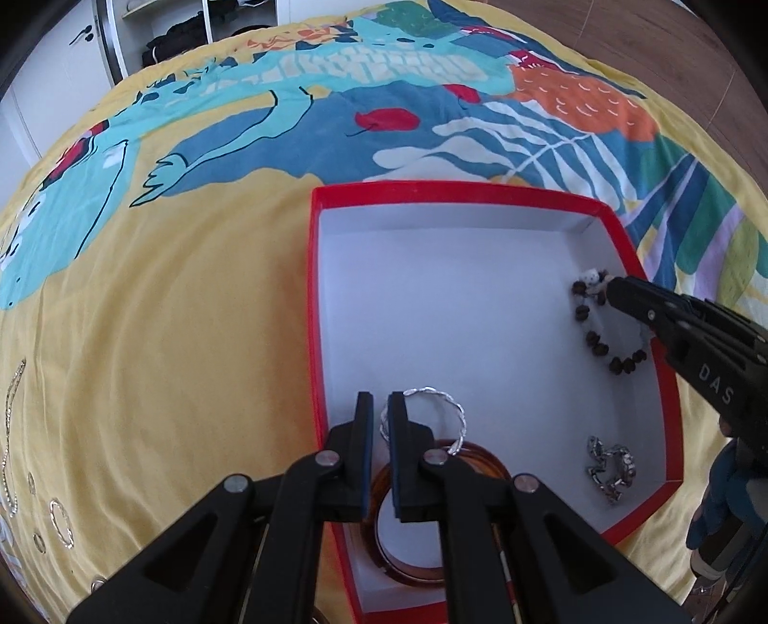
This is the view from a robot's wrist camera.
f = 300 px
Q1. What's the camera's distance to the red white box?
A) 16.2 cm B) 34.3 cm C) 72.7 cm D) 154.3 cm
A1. A

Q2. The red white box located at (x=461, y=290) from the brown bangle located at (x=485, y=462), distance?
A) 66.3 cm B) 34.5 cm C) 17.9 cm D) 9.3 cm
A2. D

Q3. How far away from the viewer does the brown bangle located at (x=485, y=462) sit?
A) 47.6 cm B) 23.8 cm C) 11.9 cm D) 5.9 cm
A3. C

